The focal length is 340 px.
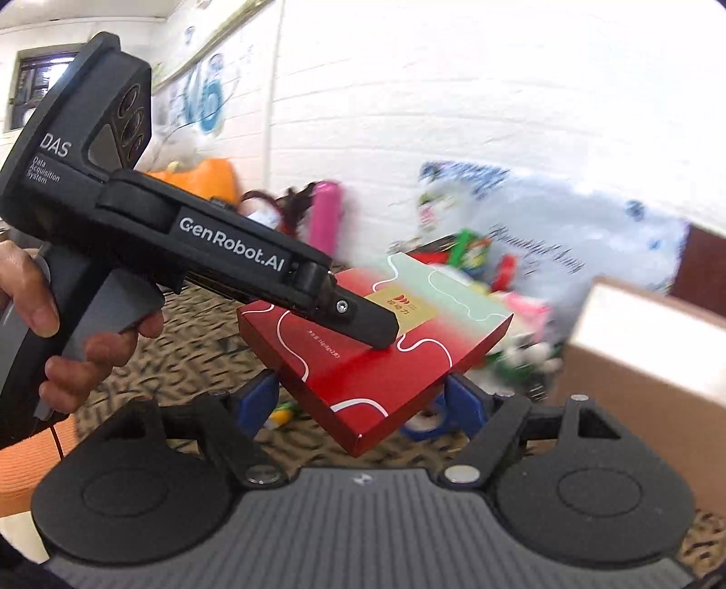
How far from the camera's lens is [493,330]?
162mm

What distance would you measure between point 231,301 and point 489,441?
0.527 meters

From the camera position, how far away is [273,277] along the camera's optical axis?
10.7cm

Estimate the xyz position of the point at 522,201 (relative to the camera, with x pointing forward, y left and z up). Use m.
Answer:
(0.486, -0.253, 0.151)

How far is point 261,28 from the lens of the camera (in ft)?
2.680

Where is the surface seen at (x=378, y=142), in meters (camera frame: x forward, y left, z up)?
(0.664, -0.029, 0.324)

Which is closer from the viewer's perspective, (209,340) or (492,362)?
(492,362)

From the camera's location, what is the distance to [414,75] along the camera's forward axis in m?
0.567

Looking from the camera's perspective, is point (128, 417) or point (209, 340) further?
point (209, 340)

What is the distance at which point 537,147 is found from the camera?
465mm

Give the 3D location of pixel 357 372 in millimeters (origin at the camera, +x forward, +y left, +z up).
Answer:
(130, 3, -30)

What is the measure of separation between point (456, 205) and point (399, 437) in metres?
0.424

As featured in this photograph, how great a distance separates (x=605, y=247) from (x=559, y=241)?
0.078 m

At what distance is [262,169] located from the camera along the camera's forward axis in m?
0.940

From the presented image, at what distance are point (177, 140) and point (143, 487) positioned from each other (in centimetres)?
130.1

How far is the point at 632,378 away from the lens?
0.198m

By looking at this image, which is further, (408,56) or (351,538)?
(408,56)

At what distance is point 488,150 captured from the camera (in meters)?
0.523

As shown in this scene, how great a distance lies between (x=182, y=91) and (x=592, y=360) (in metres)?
1.837

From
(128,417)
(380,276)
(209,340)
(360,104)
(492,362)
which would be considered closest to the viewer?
(128,417)

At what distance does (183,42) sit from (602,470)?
2.055 metres

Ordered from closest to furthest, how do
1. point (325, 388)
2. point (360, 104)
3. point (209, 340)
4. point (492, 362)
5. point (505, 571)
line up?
point (505, 571), point (325, 388), point (492, 362), point (209, 340), point (360, 104)

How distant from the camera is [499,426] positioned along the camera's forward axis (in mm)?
76
